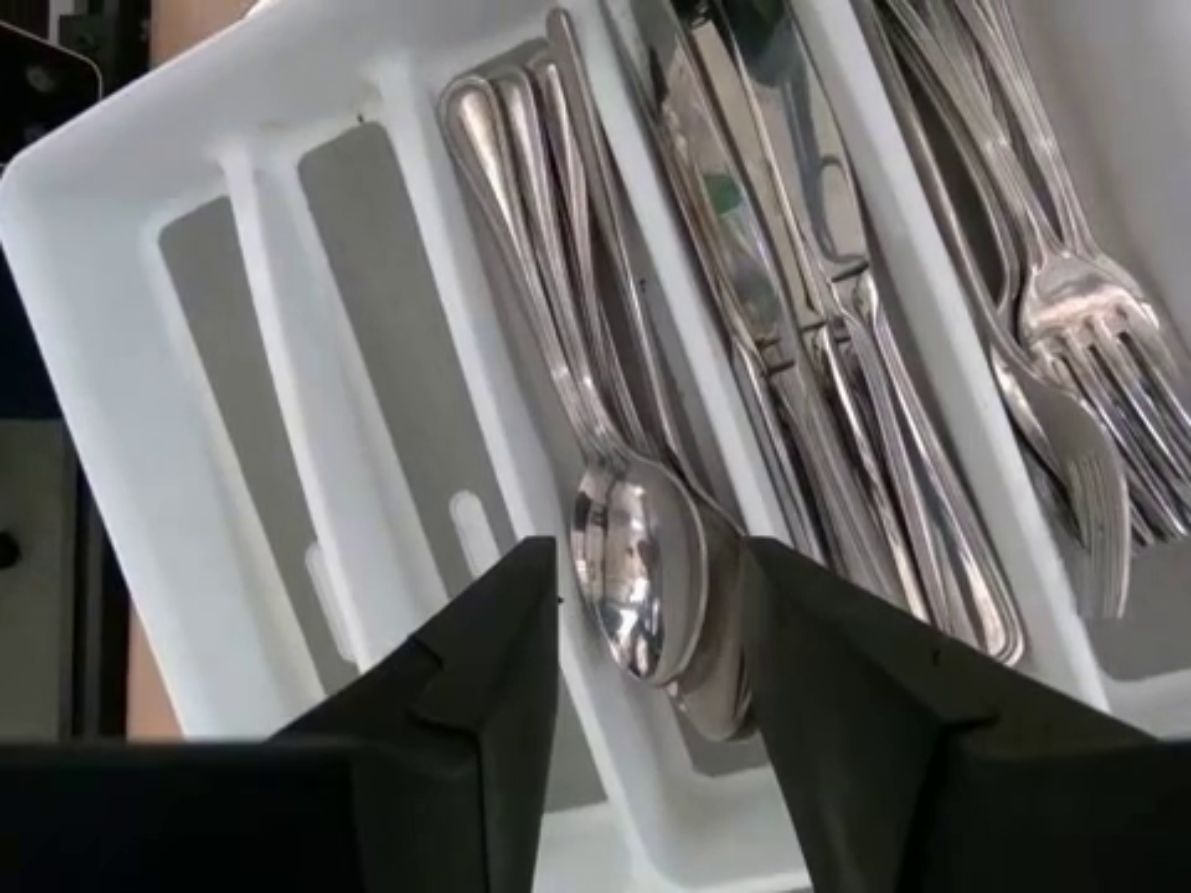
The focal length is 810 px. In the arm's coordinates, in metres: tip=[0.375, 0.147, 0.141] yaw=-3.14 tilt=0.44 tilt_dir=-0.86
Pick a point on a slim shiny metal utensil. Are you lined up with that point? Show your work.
Slim shiny metal utensil: at (638, 549)
Going straight down, the gripper lands at: (736, 506)
Error right in the picture ≈ -0.024 m
Error up in the picture ≈ -0.011 m
Picture right, in the arm's axes = (cos(yaw), sin(yaw)) = (cos(-3.14), sin(-3.14)) = (-1.000, -0.002)
Picture up, in the arm's axes = (-sin(yaw), cos(yaw)) = (0.002, -1.000)
Move = error right × picture right + error up × picture up = -0.024 × (-1.000, -0.002) + (-0.011) × (0.002, -1.000) = (0.024, 0.011) m
New position = tip + move = (0.375, 0.147) + (0.024, 0.011) = (0.399, 0.158) m
Length of the move = √(0.024² + 0.011²) = 0.026 m
Lined up (within 0.02 m)? 0.026 ≥ 0.02, so no
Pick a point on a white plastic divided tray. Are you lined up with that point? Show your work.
White plastic divided tray: at (418, 487)
Going straight down, the gripper lands at: (736, 506)
Error right in the picture ≈ -0.106 m
Error up in the picture ≈ 0.000 m
Picture right, in the arm's axes = (cos(yaw), sin(yaw)) = (cos(-3.14), sin(-3.14)) = (-1.000, -0.002)
Picture up, in the arm's axes = (-sin(yaw), cos(yaw)) = (0.002, -1.000)
Move = error right × picture right + error up × picture up = -0.106 × (-1.000, -0.002) + 0.000 × (0.002, -1.000) = (0.106, 0.000) m
New position = tip + move = (0.375, 0.147) + (0.106, 0.000) = (0.481, 0.147) m
Length of the move = √(0.106² + 0.000²) = 0.106 m
Lined up (within 0.02 m)? 0.106 ≥ 0.02, so no
